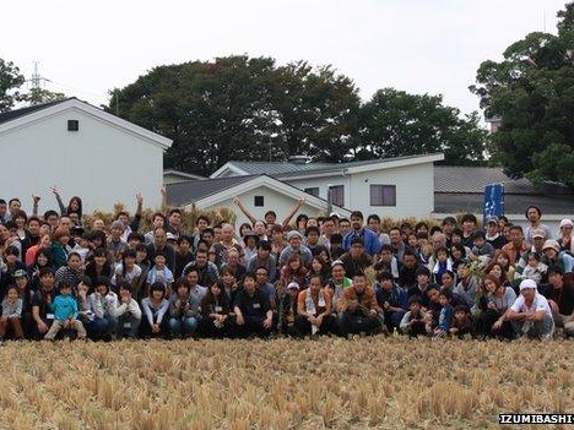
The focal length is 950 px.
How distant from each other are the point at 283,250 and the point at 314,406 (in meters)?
6.44

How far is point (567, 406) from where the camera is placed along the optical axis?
25.9 ft

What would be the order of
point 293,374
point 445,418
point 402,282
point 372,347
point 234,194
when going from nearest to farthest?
point 445,418 → point 293,374 → point 372,347 → point 402,282 → point 234,194

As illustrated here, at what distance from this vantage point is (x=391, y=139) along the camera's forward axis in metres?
55.5

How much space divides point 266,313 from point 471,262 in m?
2.93

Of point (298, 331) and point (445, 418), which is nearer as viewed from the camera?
point (445, 418)

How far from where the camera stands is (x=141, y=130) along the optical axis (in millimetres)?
35004

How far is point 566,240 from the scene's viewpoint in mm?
14242

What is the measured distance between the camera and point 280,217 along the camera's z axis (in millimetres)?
34735

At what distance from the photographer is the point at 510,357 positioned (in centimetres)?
1061

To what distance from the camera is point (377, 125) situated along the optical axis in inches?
2134

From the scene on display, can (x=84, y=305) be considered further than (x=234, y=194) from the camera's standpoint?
No

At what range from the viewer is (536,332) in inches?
496

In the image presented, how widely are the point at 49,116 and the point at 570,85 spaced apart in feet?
75.2

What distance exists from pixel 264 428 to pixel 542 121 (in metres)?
38.3

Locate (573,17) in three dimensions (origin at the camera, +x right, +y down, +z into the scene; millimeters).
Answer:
(13274, -9161, 44425)

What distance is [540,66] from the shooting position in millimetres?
43923

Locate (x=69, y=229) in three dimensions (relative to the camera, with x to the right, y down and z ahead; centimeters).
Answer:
(-302, 20, 1302)

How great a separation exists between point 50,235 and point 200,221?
283 centimetres

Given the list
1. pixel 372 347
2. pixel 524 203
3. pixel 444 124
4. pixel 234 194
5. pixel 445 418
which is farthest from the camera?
pixel 444 124

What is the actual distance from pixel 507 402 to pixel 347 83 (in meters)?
47.8

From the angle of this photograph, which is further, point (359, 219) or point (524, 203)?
point (524, 203)

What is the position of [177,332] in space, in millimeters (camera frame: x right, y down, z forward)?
(-1504, 1614, 12912)
